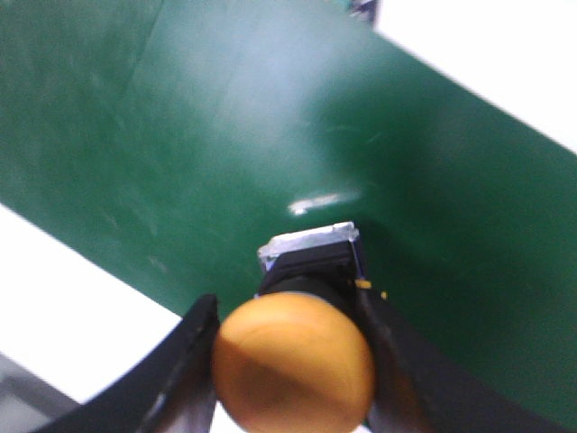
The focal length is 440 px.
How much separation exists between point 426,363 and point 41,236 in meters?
0.28

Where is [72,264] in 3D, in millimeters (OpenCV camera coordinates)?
(-140, 39, 295)

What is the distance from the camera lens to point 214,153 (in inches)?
7.47

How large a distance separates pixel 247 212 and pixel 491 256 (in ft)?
0.34

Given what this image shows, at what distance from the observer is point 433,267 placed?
187 millimetres

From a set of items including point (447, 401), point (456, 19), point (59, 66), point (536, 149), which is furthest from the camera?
point (456, 19)

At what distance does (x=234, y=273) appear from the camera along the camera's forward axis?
0.660 feet

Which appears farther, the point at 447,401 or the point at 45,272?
the point at 45,272

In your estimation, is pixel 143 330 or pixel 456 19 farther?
pixel 143 330

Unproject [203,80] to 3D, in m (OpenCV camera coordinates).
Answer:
(-0.034, -0.051, 0.183)

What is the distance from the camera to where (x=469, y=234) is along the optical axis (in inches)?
7.13

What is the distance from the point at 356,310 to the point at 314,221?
0.272ft

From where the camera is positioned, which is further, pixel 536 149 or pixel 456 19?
pixel 456 19

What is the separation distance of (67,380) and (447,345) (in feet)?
0.86

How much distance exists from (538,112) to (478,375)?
0.14m

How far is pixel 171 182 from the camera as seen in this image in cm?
19.6

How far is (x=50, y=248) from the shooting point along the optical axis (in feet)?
0.97

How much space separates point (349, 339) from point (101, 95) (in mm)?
156

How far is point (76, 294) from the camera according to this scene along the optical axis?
0.982 feet

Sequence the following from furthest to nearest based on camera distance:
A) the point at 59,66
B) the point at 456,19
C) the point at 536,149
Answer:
the point at 456,19 > the point at 59,66 > the point at 536,149

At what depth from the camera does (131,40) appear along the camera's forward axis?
0.18m

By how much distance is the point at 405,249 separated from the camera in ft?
0.61

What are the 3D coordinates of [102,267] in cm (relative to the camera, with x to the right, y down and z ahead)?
(-8.7, 2.9, 21.1)
